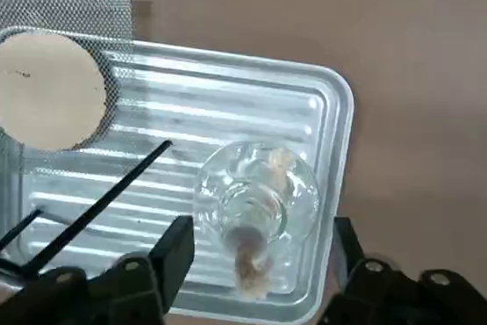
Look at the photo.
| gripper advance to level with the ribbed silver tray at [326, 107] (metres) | 0.095 |
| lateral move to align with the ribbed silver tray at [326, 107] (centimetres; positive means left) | -3.8 |
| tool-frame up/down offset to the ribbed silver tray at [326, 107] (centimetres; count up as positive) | 4.7 |
